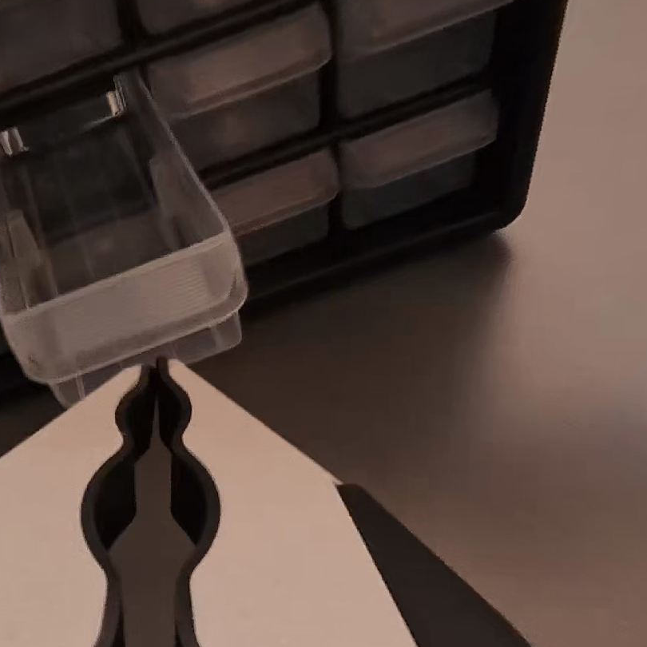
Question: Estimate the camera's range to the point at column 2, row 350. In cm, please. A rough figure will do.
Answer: roughly 24 cm

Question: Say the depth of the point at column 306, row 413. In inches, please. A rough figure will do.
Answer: roughly 9 in

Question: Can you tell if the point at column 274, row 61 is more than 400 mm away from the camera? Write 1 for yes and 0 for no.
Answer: 0

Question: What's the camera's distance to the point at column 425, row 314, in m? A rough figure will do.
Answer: roughly 0.27 m

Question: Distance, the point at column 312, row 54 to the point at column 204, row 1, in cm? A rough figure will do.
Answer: roughly 4 cm

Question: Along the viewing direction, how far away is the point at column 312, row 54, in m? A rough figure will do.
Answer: roughly 0.22 m

